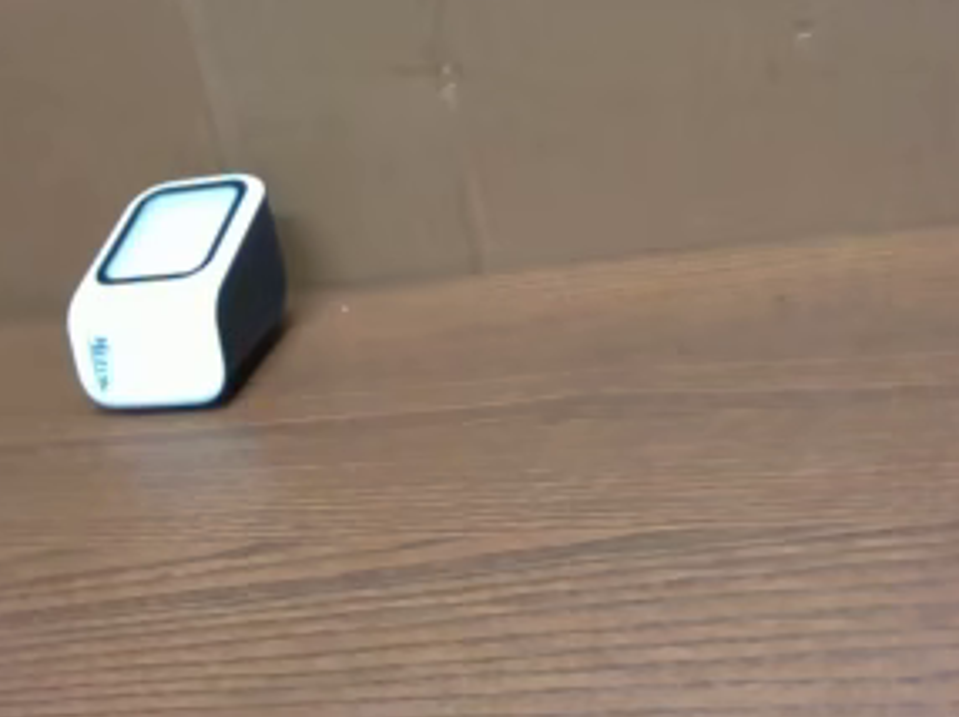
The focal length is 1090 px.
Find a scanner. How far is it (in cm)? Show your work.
Pixel: (179, 293)
Endpoints: (75, 293), (286, 293)
Apparent span = 286 − 75 = 211 px
Physical span ≈ 11.5 cm
Depth = focal length × physical span ÷ apparent span = 1090 × 11.5 ÷ 211 = 59.4 cm
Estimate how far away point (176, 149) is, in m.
0.675
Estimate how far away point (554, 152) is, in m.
0.620
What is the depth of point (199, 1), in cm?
62.8
